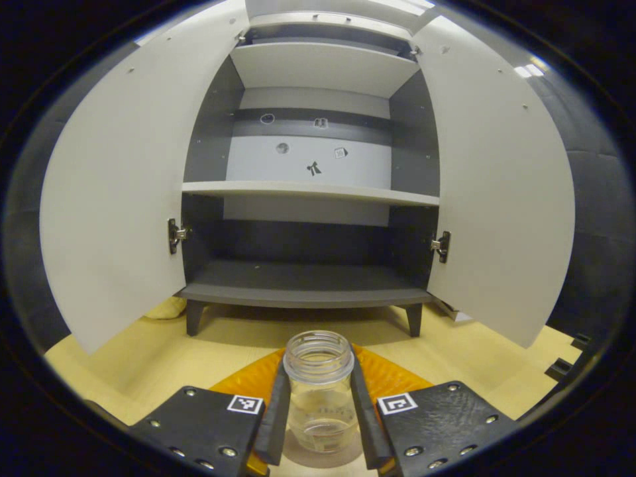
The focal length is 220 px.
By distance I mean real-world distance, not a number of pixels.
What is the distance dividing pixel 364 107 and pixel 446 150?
404 mm

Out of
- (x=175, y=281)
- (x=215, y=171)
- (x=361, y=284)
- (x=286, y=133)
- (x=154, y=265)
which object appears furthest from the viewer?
(x=286, y=133)

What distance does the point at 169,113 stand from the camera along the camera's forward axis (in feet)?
0.665

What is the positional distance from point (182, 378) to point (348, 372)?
0.331 meters

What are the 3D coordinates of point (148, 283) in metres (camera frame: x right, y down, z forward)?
(-0.238, 0.071, 0.220)

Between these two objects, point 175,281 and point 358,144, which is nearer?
point 175,281

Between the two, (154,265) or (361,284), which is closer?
(154,265)

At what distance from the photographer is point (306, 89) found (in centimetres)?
53.8

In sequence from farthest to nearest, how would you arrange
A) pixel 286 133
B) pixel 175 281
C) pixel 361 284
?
pixel 286 133 > pixel 361 284 > pixel 175 281

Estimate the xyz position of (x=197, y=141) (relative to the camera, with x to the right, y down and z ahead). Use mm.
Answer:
(-248, -228, 344)

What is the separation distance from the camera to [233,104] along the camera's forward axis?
0.475 metres

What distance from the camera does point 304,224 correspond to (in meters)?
0.581

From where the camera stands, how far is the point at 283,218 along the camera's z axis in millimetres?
574

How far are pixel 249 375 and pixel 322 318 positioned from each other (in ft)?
1.378

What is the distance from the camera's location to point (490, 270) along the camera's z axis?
0.732ft

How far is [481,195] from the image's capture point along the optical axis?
0.244 metres

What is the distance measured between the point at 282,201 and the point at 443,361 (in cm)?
59.6

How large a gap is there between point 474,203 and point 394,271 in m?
0.311

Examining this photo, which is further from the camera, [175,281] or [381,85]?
[381,85]

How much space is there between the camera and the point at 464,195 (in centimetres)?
28.7

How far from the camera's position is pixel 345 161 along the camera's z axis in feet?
1.984

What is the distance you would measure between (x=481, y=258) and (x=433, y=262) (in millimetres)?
125

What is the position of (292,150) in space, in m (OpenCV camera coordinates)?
(-0.076, -0.297, 0.579)
